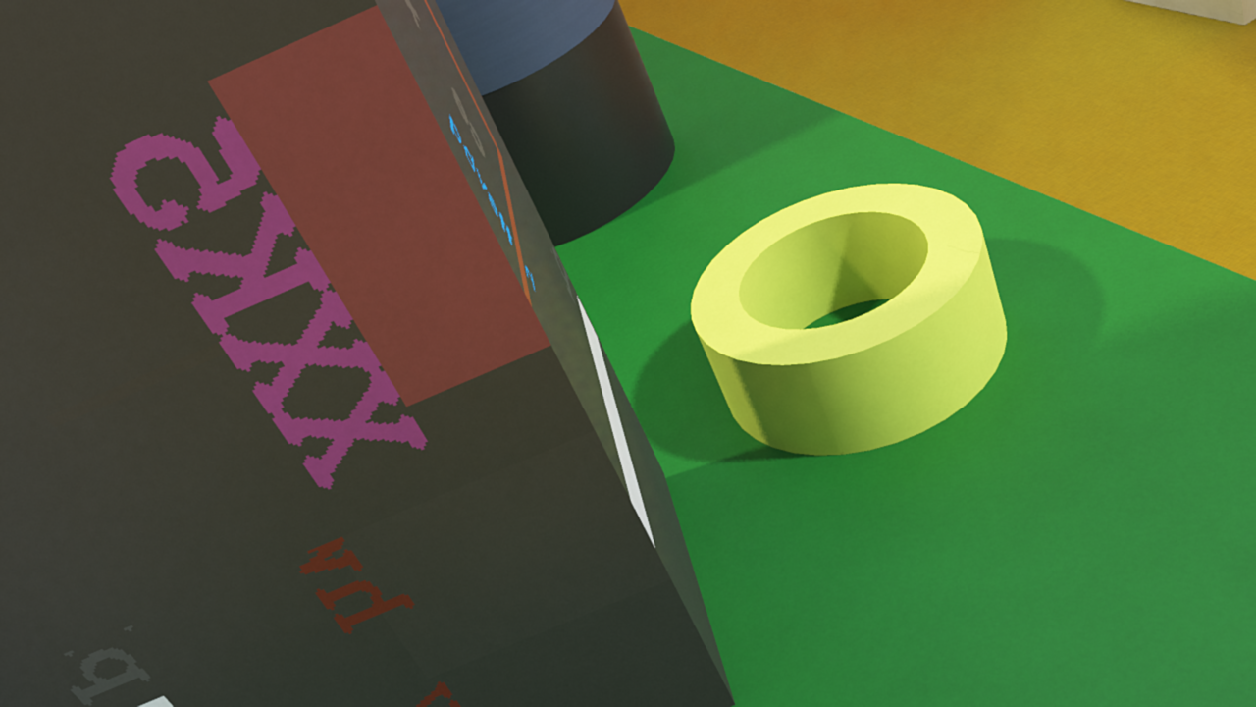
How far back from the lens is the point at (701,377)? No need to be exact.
23 centimeters
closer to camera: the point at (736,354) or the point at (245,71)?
the point at (245,71)
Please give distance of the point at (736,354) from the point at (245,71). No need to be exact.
10 centimeters
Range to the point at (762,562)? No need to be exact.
19 centimeters
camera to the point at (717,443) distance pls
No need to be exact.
22 centimeters
